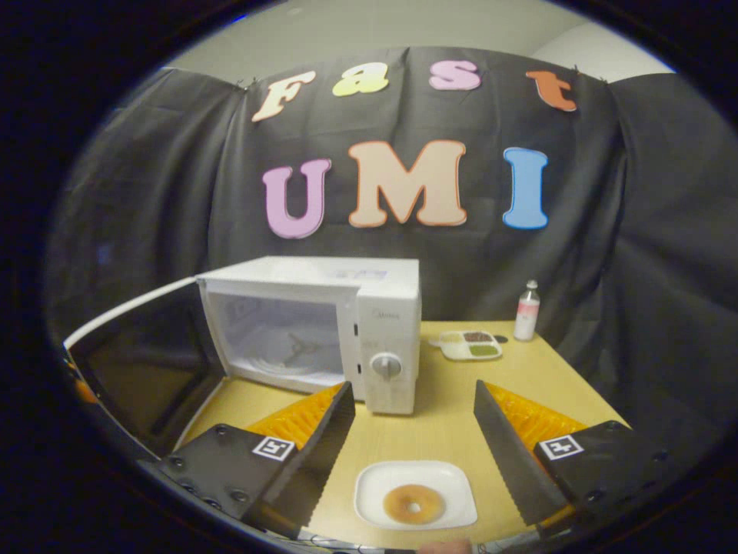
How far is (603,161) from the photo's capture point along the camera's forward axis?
47.7 centimetres

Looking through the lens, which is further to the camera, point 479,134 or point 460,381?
point 479,134

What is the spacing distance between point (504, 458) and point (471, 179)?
0.819 meters

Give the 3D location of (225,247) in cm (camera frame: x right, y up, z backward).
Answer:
(-56.7, 12.9, -83.8)

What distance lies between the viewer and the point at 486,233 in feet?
2.401

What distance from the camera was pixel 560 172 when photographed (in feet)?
1.946

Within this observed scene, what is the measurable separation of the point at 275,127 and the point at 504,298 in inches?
43.29

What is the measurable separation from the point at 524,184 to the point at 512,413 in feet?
2.752

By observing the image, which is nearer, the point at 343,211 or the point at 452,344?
the point at 452,344

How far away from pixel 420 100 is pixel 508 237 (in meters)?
0.640

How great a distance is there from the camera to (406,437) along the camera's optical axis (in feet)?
1.051

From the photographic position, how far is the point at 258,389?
441 mm

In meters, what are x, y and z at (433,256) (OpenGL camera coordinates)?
(0.208, 0.076, -0.781)

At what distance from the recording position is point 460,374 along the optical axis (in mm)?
496

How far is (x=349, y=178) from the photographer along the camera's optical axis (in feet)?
2.383

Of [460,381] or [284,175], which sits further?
[284,175]

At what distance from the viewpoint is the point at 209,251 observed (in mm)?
850
